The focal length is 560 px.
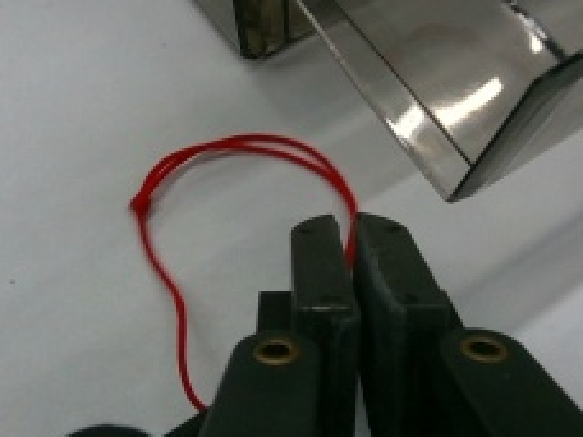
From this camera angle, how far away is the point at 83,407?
0.103m

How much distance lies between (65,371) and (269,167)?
5.9 cm

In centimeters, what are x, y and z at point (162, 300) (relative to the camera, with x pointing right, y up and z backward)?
(-2.6, -1.7, -11.2)

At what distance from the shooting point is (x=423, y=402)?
2.97 inches

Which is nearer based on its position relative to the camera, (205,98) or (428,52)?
(428,52)

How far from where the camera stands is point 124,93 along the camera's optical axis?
0.135 meters

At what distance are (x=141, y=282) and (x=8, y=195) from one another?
3.8 centimetres

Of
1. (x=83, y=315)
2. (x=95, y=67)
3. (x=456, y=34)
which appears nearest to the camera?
(x=456, y=34)

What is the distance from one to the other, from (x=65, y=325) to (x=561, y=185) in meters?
0.110

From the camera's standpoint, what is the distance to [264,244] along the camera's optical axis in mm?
117

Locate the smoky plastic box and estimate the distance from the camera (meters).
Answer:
(448, 34), 0.072 meters

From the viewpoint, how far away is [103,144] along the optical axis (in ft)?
0.422

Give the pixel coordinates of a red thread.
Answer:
[141, 203]

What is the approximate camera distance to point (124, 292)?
0.113 metres

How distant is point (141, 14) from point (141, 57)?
0.59 inches

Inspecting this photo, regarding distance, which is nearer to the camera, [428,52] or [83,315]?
[428,52]

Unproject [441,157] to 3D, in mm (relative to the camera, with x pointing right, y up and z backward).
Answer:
(22, 9, -82)

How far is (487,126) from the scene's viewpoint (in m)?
0.071

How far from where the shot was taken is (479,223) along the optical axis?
11.9cm
